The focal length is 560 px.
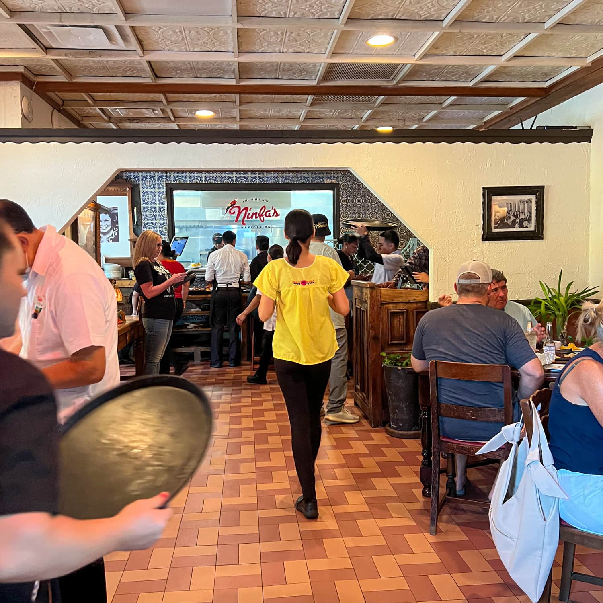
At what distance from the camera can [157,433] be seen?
33.8 inches

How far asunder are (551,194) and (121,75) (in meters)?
4.47

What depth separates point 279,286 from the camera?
3.19 m

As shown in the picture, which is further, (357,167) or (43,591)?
(357,167)

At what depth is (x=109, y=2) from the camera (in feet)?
13.5

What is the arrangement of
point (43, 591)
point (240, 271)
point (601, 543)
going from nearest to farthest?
point (43, 591), point (601, 543), point (240, 271)

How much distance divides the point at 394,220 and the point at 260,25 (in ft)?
20.5

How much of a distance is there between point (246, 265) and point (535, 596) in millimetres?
6022

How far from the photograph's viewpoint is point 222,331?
7621 mm

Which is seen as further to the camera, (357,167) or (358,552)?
(357,167)

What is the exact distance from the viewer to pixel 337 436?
4.60 meters

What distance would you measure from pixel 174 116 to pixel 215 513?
5.73m

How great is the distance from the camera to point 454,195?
5176 mm

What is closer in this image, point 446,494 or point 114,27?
point 446,494

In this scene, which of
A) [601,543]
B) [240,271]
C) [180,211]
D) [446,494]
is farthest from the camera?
[180,211]

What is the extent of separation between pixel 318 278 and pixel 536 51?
365 centimetres

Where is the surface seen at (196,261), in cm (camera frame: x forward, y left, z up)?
(1011, 188, 71)

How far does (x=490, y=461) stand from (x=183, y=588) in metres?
2.10

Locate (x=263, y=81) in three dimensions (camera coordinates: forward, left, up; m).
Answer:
(6.11, 0.42, 2.40)

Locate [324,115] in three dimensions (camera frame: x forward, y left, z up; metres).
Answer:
(7.62, -0.31, 2.53)

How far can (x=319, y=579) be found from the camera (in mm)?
2535

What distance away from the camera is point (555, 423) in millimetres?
2240

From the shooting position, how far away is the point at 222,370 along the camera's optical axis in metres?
7.45
